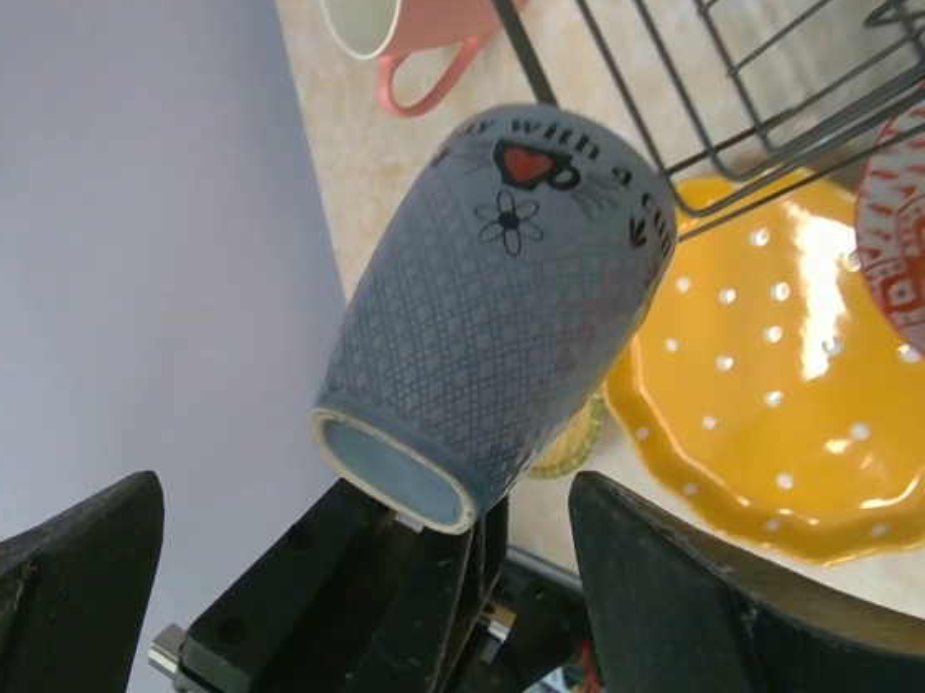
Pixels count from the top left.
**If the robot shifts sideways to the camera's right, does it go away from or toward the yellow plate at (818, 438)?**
toward

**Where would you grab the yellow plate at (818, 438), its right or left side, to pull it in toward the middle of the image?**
left

